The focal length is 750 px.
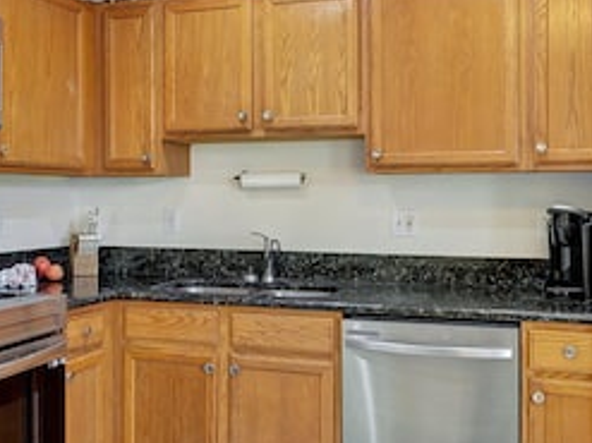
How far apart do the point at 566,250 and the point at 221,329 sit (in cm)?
137

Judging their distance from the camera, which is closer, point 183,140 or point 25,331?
point 25,331

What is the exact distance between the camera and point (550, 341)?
253 centimetres

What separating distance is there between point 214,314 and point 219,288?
0.48m

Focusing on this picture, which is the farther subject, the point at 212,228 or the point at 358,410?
the point at 212,228

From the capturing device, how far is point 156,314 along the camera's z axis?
3.04 m

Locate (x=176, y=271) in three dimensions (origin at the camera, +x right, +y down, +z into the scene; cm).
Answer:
(-58, 24, 364)

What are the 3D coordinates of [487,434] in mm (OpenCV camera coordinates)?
(660, 728, 2606)

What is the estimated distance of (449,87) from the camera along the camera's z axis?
114 inches

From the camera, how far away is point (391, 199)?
3.29 metres

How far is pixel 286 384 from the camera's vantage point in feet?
9.39

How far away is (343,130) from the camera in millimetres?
3076

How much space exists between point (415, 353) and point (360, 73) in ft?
3.75

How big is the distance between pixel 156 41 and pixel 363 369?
1703mm

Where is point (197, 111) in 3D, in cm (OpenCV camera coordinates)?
(-43, -49, 327)

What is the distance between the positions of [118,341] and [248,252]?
0.75 meters

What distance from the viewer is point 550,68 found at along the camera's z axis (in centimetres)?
276

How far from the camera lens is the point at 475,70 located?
2854 millimetres

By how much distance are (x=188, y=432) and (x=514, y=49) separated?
1.96 m

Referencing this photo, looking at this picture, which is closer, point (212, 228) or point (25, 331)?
point (25, 331)

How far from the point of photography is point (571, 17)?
2729 mm
